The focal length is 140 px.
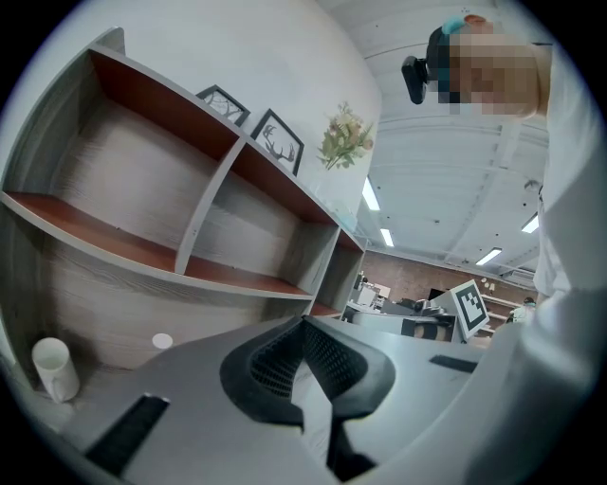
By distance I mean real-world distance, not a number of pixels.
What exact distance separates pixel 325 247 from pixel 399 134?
1968mm

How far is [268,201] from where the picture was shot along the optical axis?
37.5 cm

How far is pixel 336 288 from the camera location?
2.013ft

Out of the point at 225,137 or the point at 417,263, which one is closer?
the point at 225,137

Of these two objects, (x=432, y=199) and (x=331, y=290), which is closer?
(x=331, y=290)

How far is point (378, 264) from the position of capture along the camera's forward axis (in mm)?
4569

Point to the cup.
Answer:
[54, 368]

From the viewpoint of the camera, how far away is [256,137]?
27.3 cm

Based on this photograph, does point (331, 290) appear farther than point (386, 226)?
No

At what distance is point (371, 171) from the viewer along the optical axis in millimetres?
2139

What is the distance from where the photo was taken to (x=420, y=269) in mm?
3790

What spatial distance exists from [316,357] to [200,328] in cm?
36.2

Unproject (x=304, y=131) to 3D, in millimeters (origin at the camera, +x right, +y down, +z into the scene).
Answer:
(3, -379, 413)

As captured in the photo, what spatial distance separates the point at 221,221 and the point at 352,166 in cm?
67.3

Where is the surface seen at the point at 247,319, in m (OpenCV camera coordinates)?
(-0.172, 0.233, 0.385)

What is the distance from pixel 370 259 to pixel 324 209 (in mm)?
5054

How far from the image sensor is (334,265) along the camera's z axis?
2.131 feet

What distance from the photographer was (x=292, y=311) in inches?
15.59
